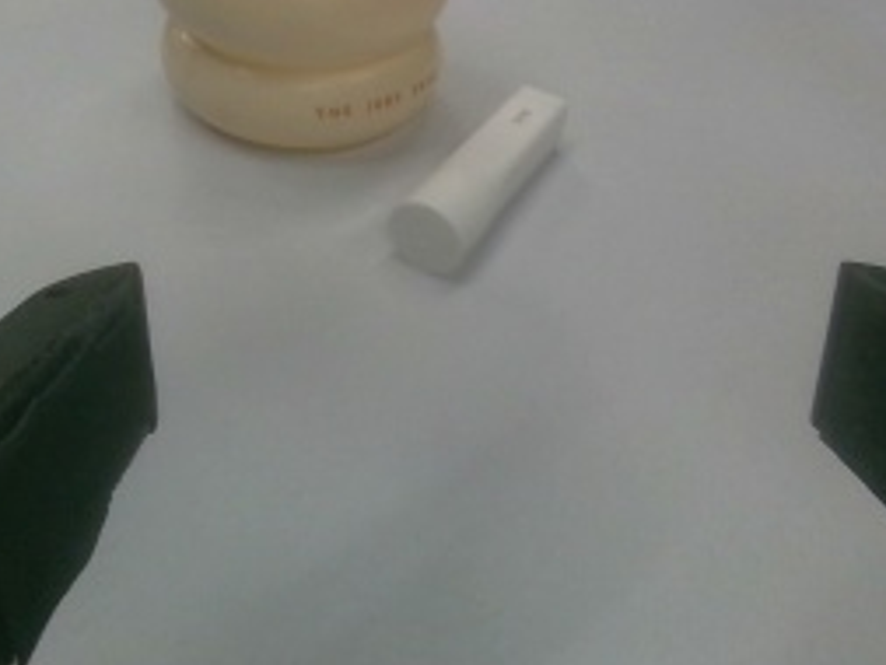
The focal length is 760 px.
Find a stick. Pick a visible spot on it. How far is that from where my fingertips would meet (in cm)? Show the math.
Where the fingertips would meet: pixel (471, 299), depth: about 11.4 cm
Stick: pixel (481, 180), depth: about 23.3 cm
Forward = object depth - fingertip depth = 23.3 - 11.4 = 11.9 cm
Right of the fingertips: about 1.3 cm
Down from the fingertips: about -2.9 cm
Straight-line distance = sqrt(forward^2 + right^2 + down^2) = sqrt(11.9^2 + 1.3^2 + (-2.9)^2) = 12.3 cm
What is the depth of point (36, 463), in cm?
6.7
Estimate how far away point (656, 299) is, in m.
0.23
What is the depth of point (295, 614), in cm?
15.6
